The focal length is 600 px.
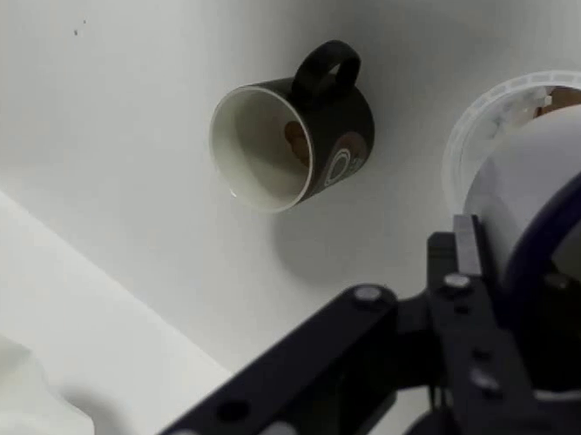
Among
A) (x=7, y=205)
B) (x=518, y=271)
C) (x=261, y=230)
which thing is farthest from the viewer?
(x=7, y=205)

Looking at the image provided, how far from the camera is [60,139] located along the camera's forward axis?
0.689 meters

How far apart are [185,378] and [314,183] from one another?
0.320 meters

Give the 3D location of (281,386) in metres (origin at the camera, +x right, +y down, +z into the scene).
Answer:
(-0.001, 0.027, 0.099)

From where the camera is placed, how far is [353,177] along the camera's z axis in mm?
480

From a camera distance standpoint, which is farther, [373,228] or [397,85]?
[373,228]

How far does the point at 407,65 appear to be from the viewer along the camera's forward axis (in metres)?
0.422

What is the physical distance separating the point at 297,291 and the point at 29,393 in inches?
8.76

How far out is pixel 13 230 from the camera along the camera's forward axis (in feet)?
2.455

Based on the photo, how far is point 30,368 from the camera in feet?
1.561

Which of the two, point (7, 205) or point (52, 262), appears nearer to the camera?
point (52, 262)

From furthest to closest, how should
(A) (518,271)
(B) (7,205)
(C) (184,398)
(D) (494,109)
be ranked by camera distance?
(B) (7,205) → (C) (184,398) → (D) (494,109) → (A) (518,271)

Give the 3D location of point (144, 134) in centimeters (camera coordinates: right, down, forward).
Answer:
(-14.2, -8.3, 60.7)

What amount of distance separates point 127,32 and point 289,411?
0.543 meters

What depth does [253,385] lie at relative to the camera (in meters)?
0.100

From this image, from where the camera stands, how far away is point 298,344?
110mm

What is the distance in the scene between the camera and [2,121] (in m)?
0.742

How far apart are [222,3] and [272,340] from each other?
0.317 m

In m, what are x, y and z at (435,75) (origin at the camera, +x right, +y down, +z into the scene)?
(0.104, -0.102, 0.412)

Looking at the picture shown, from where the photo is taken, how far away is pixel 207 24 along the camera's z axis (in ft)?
1.696

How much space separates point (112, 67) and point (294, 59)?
0.219 m

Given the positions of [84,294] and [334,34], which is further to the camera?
[84,294]

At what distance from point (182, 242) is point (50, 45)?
0.821 feet
